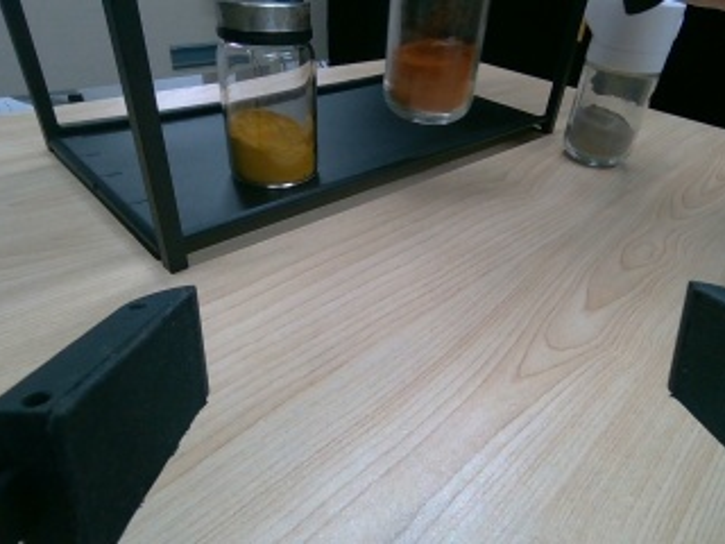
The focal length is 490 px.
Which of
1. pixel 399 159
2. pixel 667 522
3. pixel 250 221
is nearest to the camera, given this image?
pixel 667 522

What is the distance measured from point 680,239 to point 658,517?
0.234m

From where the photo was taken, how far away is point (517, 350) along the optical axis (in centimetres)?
23.4

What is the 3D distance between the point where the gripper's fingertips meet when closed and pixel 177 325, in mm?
54

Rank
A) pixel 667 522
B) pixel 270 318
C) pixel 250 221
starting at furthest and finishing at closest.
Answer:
1. pixel 250 221
2. pixel 270 318
3. pixel 667 522

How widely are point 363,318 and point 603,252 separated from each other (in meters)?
0.174

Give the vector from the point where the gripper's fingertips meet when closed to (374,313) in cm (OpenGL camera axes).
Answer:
(-0.8, -1.4, -13.8)

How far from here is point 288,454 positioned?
181 millimetres

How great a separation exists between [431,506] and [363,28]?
5.066 feet

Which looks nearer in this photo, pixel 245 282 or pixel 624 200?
pixel 245 282

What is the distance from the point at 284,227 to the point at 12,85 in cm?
148.3

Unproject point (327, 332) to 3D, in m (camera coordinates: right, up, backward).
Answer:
(-0.017, -0.029, -0.237)

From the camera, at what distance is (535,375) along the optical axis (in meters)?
0.221

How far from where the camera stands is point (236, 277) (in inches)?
10.63

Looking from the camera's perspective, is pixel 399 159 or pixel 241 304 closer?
pixel 241 304

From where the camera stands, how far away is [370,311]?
0.252 meters

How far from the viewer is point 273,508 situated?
0.538 ft

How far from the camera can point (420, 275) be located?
0.923 ft

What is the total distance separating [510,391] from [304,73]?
22.6 centimetres

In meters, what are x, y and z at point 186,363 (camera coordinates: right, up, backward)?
(-0.031, -0.016, -0.088)

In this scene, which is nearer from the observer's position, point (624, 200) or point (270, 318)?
point (270, 318)

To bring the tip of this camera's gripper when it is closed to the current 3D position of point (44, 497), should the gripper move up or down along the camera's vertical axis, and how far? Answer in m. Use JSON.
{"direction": "down", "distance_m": 0.019}

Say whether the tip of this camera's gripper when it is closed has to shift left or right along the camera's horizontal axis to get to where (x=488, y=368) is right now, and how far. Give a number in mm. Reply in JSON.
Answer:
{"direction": "right", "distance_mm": 43}

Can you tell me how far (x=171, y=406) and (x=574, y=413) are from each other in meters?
0.175

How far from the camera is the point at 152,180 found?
0.793ft

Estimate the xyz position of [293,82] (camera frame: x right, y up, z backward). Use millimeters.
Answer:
(-43, 117, -306)

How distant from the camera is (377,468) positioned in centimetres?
17.8
